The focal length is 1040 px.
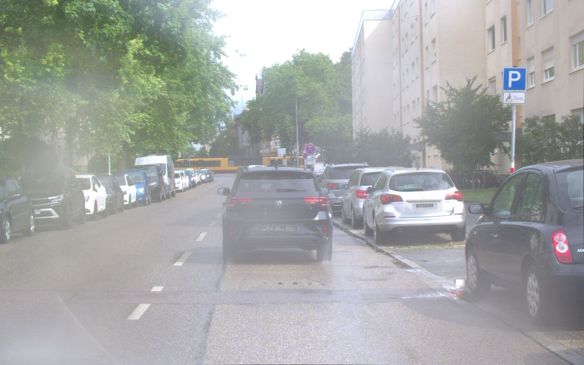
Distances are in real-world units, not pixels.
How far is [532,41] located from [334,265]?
3495 centimetres

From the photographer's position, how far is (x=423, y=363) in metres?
8.10

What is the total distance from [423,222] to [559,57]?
2590cm

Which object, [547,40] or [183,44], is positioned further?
[547,40]

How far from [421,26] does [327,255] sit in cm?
6284

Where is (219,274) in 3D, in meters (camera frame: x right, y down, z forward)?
(-1.03, 1.39, 15.18)

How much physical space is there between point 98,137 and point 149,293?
49.5 metres

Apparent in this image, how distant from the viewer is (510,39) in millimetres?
53943

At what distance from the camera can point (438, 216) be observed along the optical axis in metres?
19.8

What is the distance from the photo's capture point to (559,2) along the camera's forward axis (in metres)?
43.6

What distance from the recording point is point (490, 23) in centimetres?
5916

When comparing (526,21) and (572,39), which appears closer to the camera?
(572,39)

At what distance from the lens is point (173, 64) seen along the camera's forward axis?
117ft

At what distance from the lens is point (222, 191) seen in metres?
15.7

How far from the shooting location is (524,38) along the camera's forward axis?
50908mm

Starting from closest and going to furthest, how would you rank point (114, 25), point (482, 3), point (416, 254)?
point (416, 254), point (114, 25), point (482, 3)

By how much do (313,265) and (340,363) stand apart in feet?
25.2

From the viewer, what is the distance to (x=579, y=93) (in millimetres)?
39500

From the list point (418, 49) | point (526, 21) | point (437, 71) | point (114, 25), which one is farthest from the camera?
point (418, 49)

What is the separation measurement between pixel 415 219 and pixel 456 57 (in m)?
40.8

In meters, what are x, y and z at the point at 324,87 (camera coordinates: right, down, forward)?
(1.80, -4.78, 55.01)

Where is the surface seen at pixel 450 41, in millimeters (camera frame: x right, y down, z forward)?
(9092, -7781, 59273)

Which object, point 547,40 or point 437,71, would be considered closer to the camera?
point 547,40
